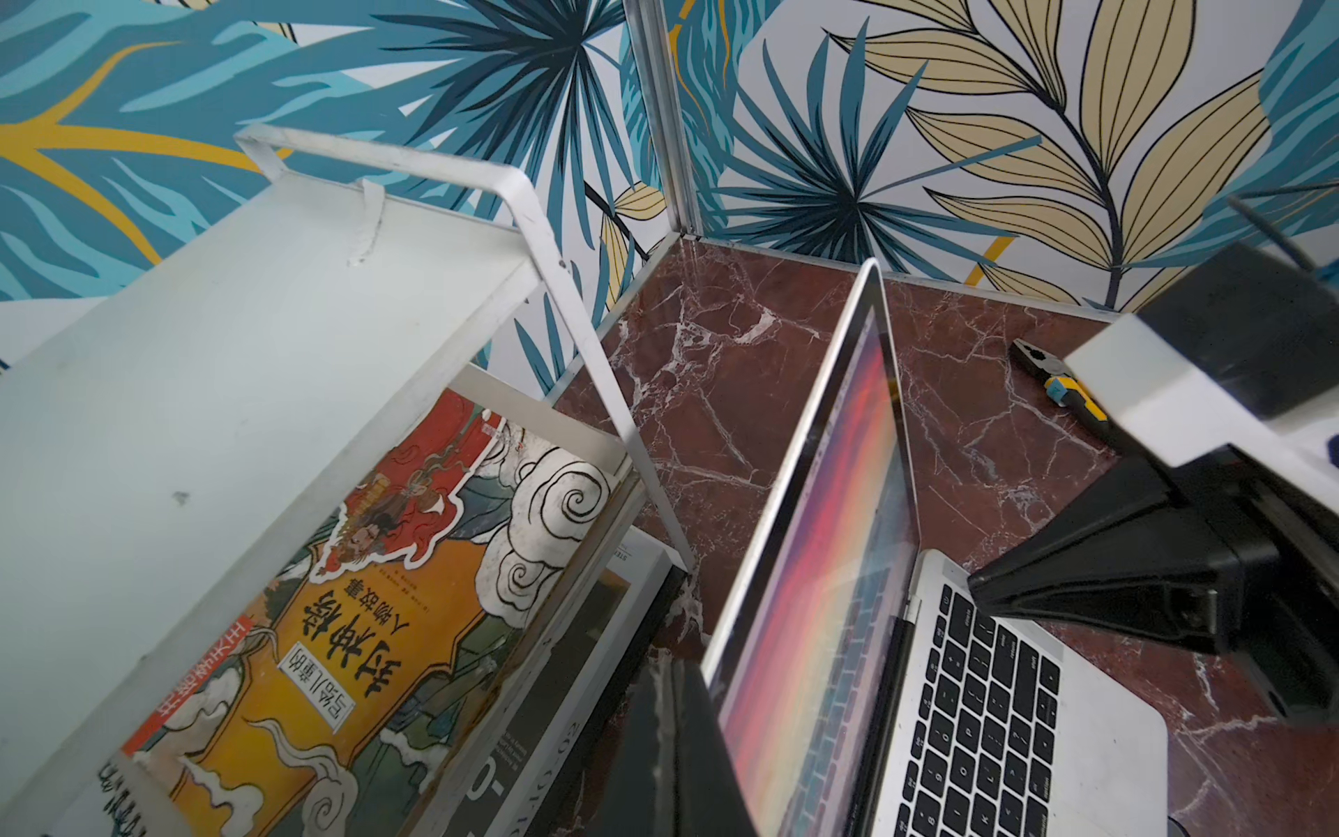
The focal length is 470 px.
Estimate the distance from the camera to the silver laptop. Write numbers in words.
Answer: Twenty centimetres
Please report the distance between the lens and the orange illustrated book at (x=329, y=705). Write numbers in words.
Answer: Twenty-four centimetres
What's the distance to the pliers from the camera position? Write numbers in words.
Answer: Forty-five centimetres
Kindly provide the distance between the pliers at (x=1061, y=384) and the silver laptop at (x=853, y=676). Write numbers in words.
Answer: Forty-one centimetres
